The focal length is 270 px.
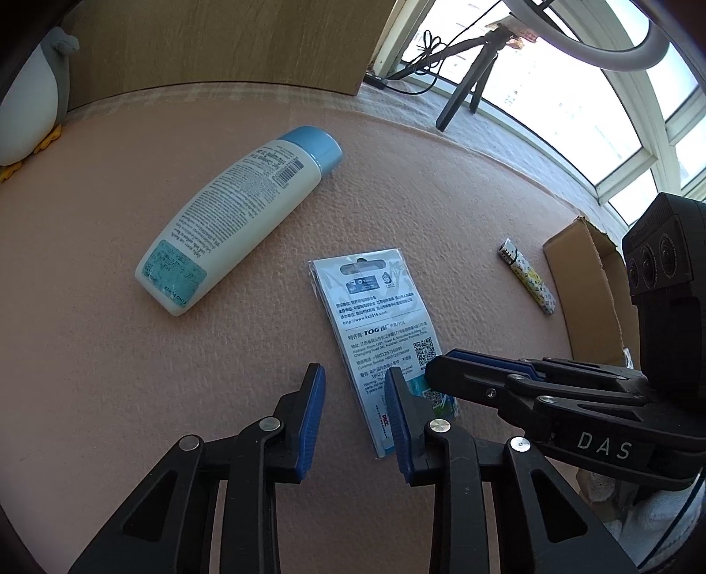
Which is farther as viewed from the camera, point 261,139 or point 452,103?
point 452,103

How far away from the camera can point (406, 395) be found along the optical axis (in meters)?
0.099

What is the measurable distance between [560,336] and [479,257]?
0.416 ft

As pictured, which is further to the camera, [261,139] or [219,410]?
[261,139]

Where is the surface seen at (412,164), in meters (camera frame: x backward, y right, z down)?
(-0.224, 0.053, -0.125)

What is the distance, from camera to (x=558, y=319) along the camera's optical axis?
0.222 metres

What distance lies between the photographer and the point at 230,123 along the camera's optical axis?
0.174m

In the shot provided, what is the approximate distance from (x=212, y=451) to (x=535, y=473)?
0.097 meters

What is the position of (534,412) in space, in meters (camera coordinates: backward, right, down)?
(-0.077, 0.065, 0.040)

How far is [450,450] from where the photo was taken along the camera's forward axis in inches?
2.58

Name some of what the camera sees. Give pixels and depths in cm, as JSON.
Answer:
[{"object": "cardboard box", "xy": [587, 283], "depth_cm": 19.9}]

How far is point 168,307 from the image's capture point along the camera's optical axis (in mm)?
103

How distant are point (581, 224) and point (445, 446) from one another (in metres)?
0.277

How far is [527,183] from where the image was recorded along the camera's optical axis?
326mm

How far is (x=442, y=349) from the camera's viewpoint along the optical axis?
15.9 cm

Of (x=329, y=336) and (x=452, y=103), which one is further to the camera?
(x=452, y=103)

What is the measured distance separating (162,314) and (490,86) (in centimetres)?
63.0

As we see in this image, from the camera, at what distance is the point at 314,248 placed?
15.5 centimetres
